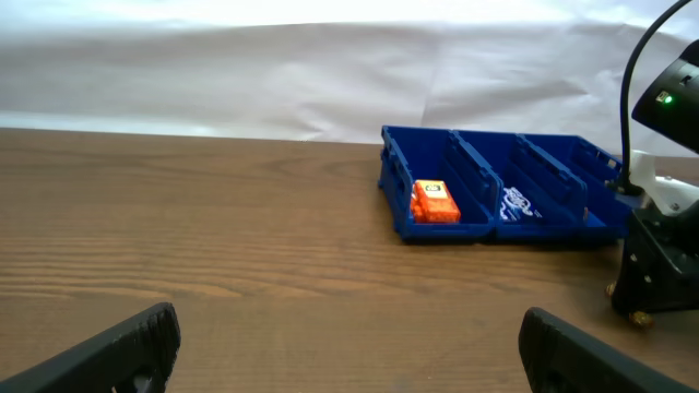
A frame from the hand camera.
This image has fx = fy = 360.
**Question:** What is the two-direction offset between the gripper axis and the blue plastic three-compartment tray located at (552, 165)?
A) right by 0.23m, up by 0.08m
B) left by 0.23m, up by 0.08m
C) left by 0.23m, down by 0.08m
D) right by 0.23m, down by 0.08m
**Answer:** D) right by 0.23m, down by 0.08m

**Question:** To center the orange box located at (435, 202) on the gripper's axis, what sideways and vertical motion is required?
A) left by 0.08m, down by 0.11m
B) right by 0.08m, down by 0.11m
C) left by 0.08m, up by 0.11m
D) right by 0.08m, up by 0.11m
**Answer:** B) right by 0.08m, down by 0.11m

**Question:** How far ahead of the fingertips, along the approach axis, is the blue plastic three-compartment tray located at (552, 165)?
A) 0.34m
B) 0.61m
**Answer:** A) 0.34m

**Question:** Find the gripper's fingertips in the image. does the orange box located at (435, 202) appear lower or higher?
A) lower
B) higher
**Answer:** B) higher

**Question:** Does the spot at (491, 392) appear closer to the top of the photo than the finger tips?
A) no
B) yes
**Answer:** A) no

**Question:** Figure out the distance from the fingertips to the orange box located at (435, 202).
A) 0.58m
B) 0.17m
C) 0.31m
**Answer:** C) 0.31m

